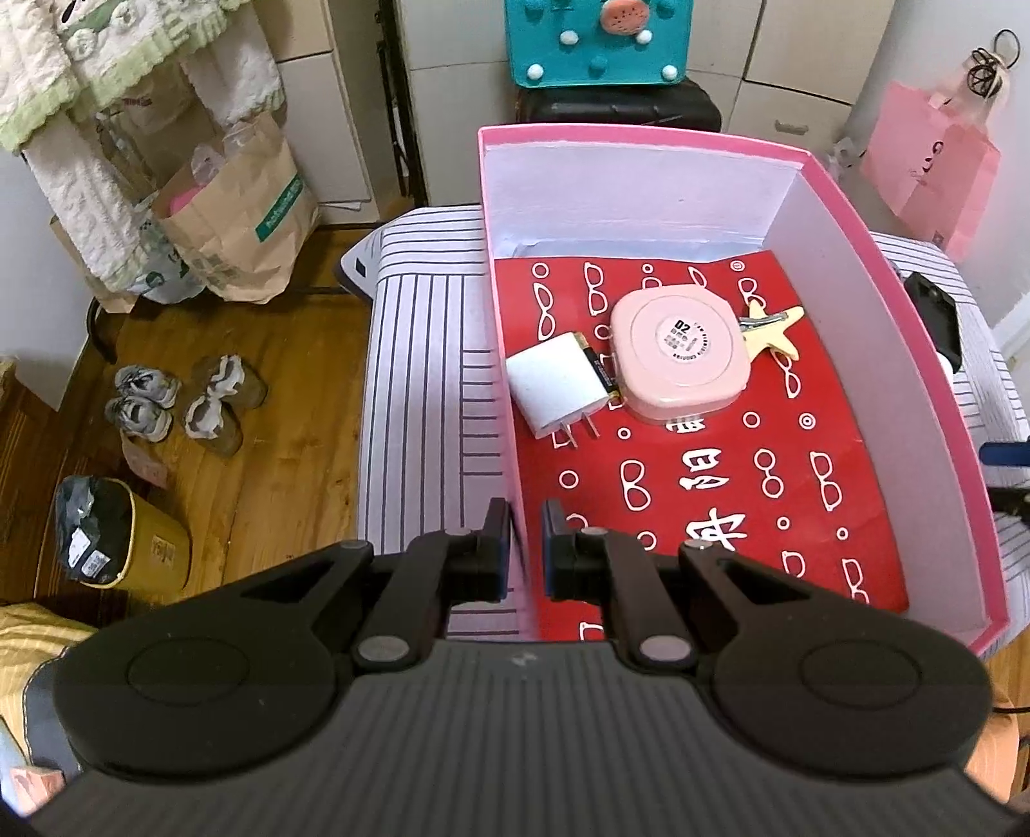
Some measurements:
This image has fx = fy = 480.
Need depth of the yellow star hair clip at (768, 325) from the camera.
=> 0.264 m.
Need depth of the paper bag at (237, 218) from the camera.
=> 0.777 m.
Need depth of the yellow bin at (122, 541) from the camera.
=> 0.592 m.
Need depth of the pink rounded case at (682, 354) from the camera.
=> 0.245 m.
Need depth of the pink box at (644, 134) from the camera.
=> 0.231 m.
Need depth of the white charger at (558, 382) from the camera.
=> 0.247 m.
